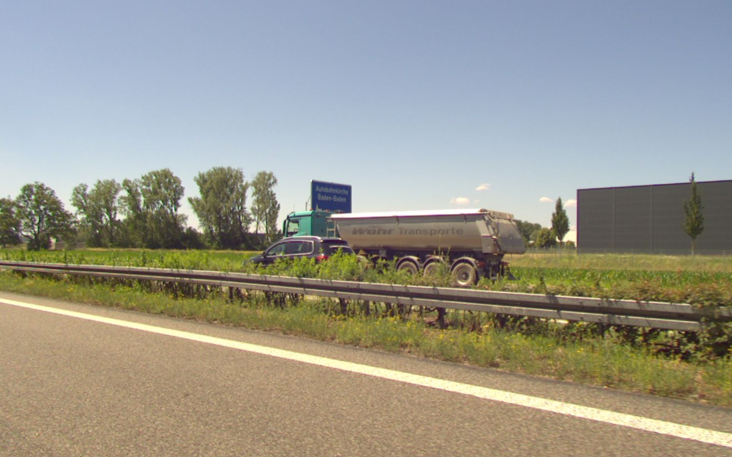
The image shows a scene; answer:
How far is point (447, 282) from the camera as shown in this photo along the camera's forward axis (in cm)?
901

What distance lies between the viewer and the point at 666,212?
239 ft

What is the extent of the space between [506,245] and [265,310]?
1178 centimetres

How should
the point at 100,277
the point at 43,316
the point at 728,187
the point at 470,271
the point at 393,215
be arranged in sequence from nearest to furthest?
1. the point at 470,271
2. the point at 43,316
3. the point at 100,277
4. the point at 393,215
5. the point at 728,187

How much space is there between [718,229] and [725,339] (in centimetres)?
7366

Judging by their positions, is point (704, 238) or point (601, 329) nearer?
point (601, 329)

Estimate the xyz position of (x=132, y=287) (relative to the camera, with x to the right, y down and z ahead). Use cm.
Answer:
(-610, 151, 1481)

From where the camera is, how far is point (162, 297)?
41.3 ft

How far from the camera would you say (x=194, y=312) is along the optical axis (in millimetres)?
11171

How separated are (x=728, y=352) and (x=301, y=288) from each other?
22.2 ft

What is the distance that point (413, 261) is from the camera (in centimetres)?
1450

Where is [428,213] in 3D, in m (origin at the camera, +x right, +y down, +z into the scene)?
(2.49, -0.58, 22.84)

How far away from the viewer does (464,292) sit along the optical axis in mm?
8353

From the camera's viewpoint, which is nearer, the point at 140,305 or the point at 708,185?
the point at 140,305

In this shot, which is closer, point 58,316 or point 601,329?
point 601,329

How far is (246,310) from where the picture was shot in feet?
37.4

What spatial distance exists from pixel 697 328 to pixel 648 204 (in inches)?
2966

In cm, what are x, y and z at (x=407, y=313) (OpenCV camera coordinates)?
(68, 137, 944)

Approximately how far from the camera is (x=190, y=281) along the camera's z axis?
1299cm

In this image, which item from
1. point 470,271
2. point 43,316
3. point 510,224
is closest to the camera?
point 470,271

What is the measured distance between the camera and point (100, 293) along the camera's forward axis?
1424cm

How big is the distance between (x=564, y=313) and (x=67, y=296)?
12.6 m

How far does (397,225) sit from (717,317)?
57.9 feet
